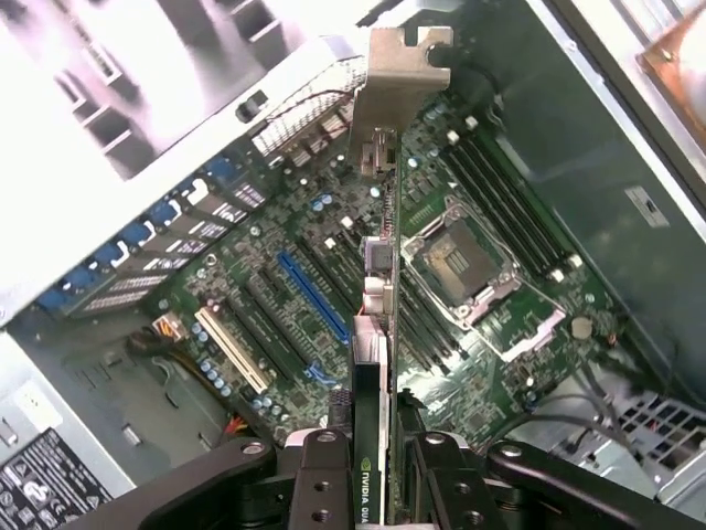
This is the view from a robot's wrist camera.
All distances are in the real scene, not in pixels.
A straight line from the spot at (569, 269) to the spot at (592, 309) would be 0.05 m long.
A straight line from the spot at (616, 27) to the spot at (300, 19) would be 0.30 m long.
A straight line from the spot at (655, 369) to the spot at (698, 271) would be 0.18 m long.
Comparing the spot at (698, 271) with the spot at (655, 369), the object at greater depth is the spot at (655, 369).
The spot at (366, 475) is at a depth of 0.13 m.
